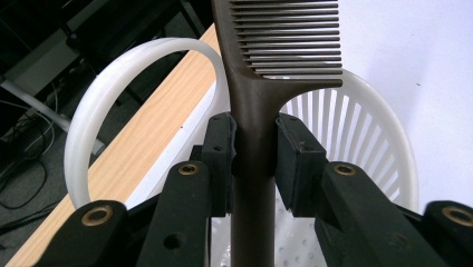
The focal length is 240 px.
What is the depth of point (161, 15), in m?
0.905
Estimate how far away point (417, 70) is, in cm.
20.7
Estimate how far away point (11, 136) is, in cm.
138.7
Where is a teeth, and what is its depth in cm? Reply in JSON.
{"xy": [288, 33], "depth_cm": 10.1}
